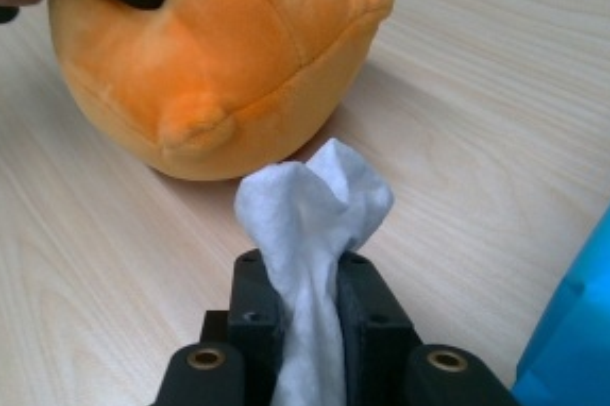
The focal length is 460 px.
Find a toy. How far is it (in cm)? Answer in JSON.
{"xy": [211, 77], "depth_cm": 16.3}
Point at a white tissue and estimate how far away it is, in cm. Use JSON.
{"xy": [313, 205], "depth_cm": 9.6}
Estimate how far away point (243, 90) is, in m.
0.16
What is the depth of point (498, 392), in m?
0.06
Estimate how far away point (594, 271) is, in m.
0.10
